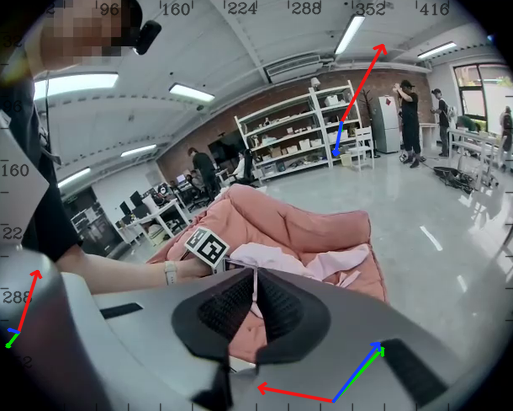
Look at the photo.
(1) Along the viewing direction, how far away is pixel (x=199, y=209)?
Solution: 4.10 metres or so.
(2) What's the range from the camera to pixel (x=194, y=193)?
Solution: 4.34 metres from the camera.
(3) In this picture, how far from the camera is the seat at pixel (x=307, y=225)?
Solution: 0.59 metres, roughly.
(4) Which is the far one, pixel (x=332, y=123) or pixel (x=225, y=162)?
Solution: That would be pixel (x=225, y=162).
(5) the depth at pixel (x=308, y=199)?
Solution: Maybe 2.20 metres.
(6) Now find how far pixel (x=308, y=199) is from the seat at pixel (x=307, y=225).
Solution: About 1.76 metres apart.
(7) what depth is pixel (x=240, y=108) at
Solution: It's about 3.43 metres away.
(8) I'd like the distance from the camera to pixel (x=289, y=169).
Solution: Approximately 3.63 metres.
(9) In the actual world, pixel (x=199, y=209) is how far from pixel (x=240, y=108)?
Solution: It comes to 3.58 metres.
